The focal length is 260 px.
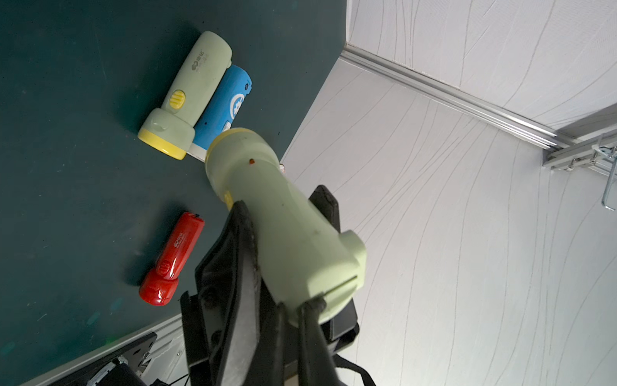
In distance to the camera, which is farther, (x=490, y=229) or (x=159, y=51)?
(x=490, y=229)

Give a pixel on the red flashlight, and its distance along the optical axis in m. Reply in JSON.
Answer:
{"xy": [172, 254], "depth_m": 0.361}

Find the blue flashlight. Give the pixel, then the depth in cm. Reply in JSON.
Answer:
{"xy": [226, 107], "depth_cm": 29.8}

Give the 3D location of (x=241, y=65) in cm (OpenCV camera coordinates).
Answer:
(-9.0, -16.1, 33.4)

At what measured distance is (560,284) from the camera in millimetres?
610

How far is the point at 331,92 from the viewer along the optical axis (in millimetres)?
727

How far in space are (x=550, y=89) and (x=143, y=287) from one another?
2.612 feet

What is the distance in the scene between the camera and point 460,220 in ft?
2.126

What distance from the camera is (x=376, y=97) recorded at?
713mm

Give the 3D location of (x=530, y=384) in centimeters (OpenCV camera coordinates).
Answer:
(45.7, 36.8, 59.1)

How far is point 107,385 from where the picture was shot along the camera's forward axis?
0.363 metres

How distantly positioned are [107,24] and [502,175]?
78.3 centimetres

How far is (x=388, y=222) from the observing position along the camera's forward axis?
2.176ft

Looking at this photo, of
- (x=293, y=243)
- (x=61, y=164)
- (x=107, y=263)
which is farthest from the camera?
(x=107, y=263)

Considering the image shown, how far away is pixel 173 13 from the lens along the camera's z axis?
21.3 centimetres

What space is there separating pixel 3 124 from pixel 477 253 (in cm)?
77.6

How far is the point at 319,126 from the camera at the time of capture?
2.350 ft

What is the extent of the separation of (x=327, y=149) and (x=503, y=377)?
60.4 cm

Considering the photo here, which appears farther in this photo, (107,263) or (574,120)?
(574,120)
